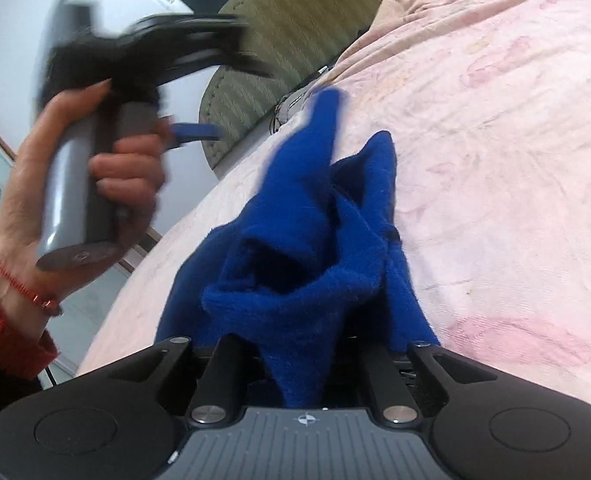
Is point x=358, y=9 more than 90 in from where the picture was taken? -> No.
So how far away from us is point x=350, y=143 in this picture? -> Around 0.262 m.
